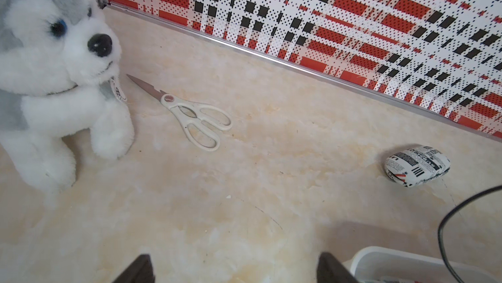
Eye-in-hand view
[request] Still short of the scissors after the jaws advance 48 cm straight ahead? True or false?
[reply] false
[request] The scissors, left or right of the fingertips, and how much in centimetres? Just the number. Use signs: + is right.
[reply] -7.8
